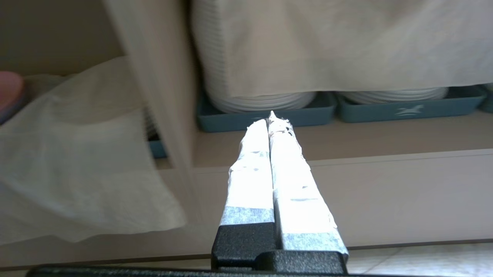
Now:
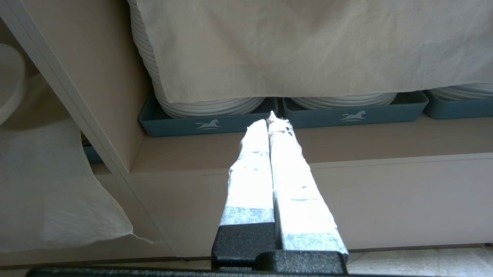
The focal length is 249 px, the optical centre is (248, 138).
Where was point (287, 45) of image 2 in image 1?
[359, 39]
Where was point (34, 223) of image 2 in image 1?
[91, 217]
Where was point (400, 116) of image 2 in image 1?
[455, 111]
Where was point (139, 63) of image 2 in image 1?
[193, 58]
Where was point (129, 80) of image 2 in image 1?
[188, 75]
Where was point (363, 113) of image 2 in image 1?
[420, 107]
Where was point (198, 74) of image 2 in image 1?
[265, 68]
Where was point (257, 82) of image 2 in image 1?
[321, 76]
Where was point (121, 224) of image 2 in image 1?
[174, 218]
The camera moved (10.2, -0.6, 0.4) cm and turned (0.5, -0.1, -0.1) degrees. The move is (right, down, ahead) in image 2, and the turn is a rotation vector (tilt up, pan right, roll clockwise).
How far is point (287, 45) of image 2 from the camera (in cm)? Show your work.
Same point in image 1: (359, 39)
Lens distortion: small
With the camera's turn undone = (359, 39) rotated by (-0.5, 0.1, 0.1) degrees = (359, 42)
Disparity in x = 359 − 287 = 72 px
Pixels from centre = 359 − 248 = 111 px
Depth = (focal length × move right − pixels from centre × move ahead) / disparity = (249 × 10.2 − 111 × 0.4) / 72 = (2539.8 − 44.4) / 72 = 2495.4 / 72 = 34.7 cm
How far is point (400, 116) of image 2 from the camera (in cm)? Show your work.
Same point in image 1: (455, 111)
Lens distortion: small
With the camera's turn undone = (455, 111) rotated by (-0.5, 0.1, 0.1) degrees = (456, 114)
Disparity in x = 456 − 400 = 56 px
Pixels from centre = 456 − 248 = 208 px
Depth = (focal length × move right − pixels from centre × move ahead) / disparity = (249 × 10.2 − 208 × 0.4) / 56 = (2539.8 − 83.2) / 56 = 2456.6 / 56 = 43.9 cm
